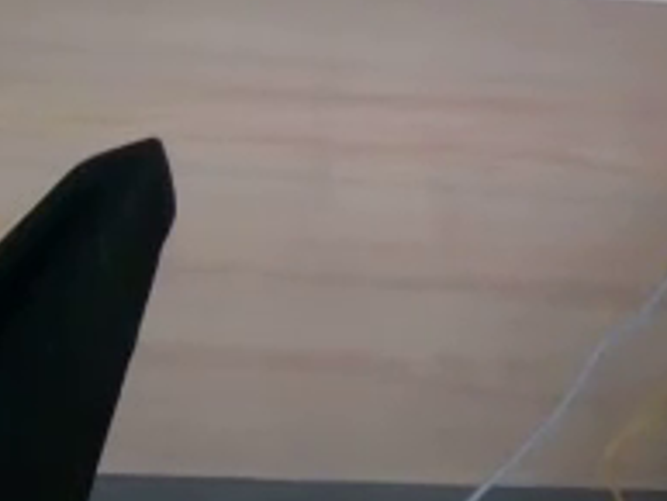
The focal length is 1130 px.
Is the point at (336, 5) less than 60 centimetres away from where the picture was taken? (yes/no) No
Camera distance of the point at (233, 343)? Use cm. Close to 106.4 centimetres.
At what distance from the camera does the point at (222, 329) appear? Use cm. I'd estimate 104.8 centimetres.
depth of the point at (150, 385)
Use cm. Looks like 112.1 centimetres.
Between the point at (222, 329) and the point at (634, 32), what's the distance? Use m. Around 0.472 metres.
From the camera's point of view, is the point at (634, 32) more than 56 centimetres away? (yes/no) Yes
